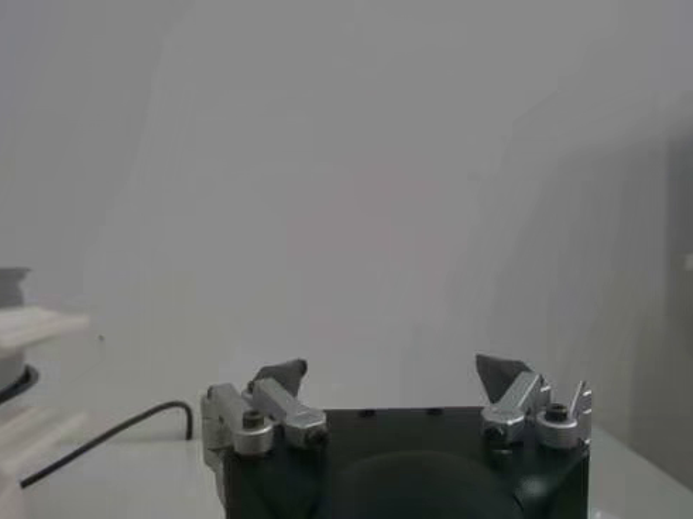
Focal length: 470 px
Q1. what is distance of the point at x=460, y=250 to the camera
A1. 23.1in

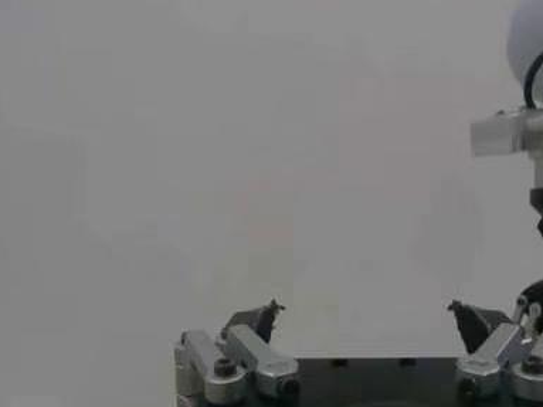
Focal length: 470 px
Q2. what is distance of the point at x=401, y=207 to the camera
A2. 25.9in

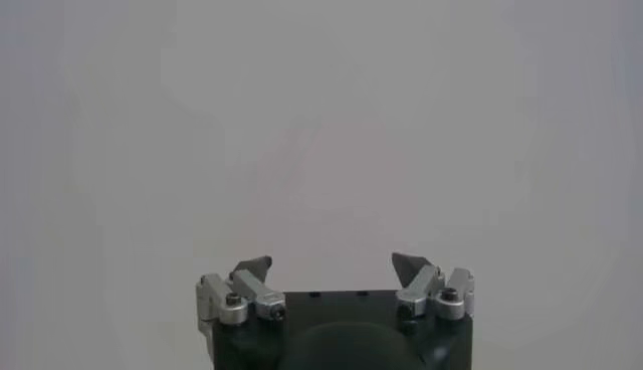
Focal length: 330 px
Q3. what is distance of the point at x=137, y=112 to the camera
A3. 22.7in

